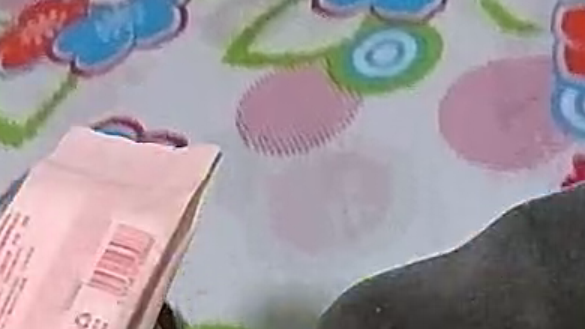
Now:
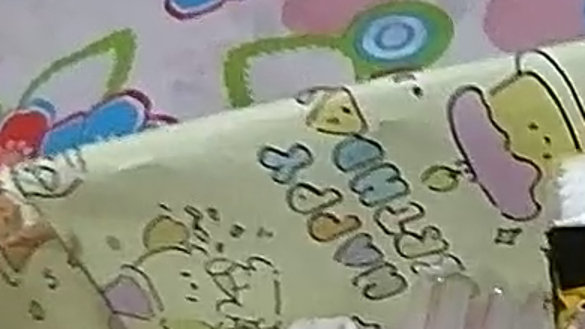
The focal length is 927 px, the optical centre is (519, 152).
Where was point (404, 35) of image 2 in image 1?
out of view
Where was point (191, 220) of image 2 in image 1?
out of view
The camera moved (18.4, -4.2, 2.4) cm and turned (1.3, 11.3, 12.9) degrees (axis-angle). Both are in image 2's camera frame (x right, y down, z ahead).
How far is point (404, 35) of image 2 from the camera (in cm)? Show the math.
In image 1: out of view, so can't triangulate
Depth ≈ 38.7 cm
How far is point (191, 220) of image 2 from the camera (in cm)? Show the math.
In image 1: out of view, so can't triangulate
Depth ≈ 21.2 cm
